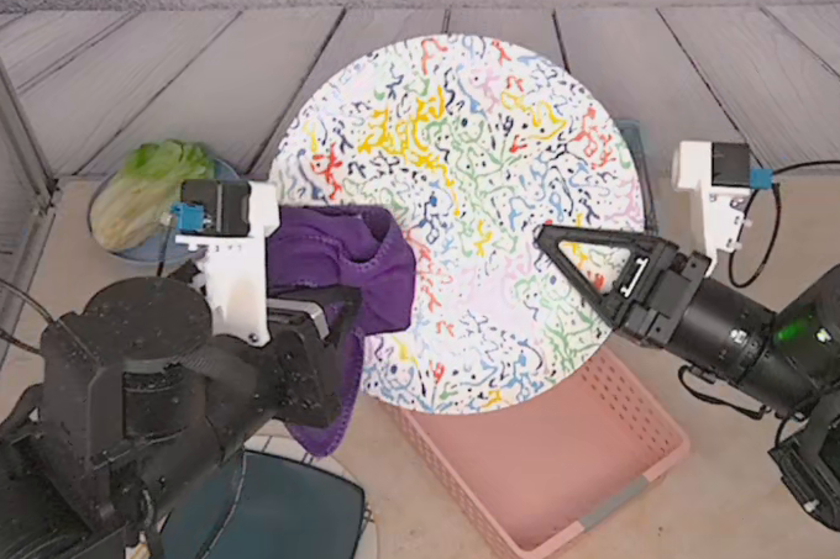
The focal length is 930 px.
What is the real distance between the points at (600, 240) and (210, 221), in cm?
26.9
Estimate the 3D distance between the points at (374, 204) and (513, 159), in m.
0.098
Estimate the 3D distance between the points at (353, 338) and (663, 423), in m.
0.447
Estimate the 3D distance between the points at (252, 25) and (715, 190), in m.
0.660
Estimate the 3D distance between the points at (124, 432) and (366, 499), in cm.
54.3
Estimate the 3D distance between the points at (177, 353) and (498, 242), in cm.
27.2
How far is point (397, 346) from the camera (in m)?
0.619
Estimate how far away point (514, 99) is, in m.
0.631
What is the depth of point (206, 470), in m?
0.474
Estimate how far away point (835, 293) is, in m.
0.526
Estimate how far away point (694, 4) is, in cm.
107.7
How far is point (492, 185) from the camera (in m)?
0.629
